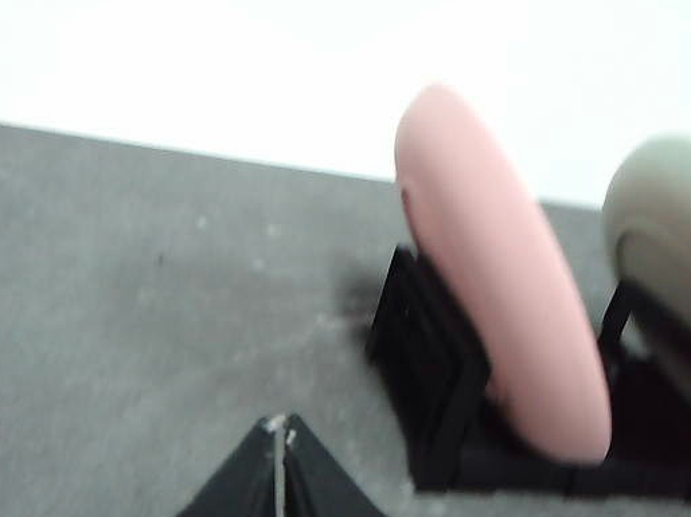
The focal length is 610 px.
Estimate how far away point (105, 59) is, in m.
0.667
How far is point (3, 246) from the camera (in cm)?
44.7
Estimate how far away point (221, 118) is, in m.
0.706
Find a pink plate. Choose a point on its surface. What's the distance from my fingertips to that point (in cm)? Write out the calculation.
Where the fingertips would meet: pixel (285, 435), depth ≈ 12.3 cm
Pink plate: pixel (475, 218), depth ≈ 24.6 cm
Forward = object depth - fingertip depth = 24.6 - 12.3 = 12.3 cm
Right of the fingertips ≈ 7.7 cm
Down from the fingertips ≈ -5.8 cm
Distance = √(forward² + right² + down²) = √(12.3² + 7.7² + (-5.8)²) = 15.6 cm
